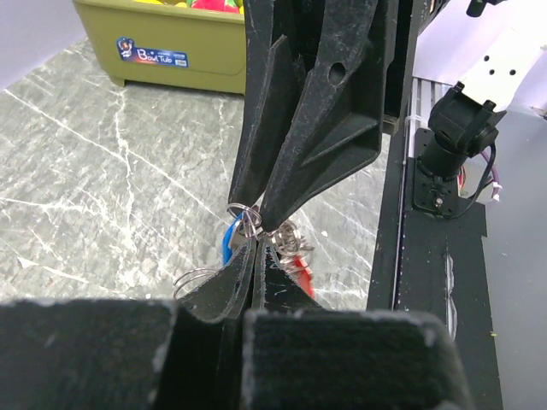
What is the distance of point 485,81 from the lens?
424 millimetres

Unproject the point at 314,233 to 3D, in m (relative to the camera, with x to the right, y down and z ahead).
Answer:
(0.060, 0.037, 0.472)

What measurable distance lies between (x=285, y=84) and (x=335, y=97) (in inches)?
1.44

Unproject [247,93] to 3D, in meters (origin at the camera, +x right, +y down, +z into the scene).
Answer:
(-0.012, -0.056, 0.164)

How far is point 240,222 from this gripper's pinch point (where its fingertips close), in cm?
2.5

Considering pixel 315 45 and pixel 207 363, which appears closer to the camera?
pixel 207 363

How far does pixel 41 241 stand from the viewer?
43.0 cm

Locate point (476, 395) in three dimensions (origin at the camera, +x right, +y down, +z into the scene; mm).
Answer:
(220, 203, 356)

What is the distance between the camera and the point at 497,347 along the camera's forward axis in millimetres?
390

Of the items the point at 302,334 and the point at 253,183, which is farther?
the point at 253,183

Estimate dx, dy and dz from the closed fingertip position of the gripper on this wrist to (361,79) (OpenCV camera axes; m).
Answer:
(0.046, -0.075, 0.000)

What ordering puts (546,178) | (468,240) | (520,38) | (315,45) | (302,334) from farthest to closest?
(546,178) → (468,240) → (520,38) → (315,45) → (302,334)

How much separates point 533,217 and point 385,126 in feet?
1.615

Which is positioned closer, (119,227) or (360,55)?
(360,55)

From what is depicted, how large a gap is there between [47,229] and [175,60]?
1.112 ft

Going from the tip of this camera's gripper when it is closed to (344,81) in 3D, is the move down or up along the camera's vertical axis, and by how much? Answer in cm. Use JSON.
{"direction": "up", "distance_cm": 6.8}

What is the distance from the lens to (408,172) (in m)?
0.558

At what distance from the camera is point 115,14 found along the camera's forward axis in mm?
512

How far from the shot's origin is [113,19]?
52.0 cm

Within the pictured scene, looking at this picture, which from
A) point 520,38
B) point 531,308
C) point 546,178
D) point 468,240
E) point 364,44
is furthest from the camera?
point 546,178

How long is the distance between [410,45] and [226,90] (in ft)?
1.697

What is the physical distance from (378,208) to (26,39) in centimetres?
71.9

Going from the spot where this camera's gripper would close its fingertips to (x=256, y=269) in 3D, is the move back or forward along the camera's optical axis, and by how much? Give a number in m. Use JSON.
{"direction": "back", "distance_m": 0.043}

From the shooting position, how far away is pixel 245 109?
0.165m

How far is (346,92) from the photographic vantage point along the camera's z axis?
14.8 centimetres

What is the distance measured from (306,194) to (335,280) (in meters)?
0.287

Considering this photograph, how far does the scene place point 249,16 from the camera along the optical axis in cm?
15.2
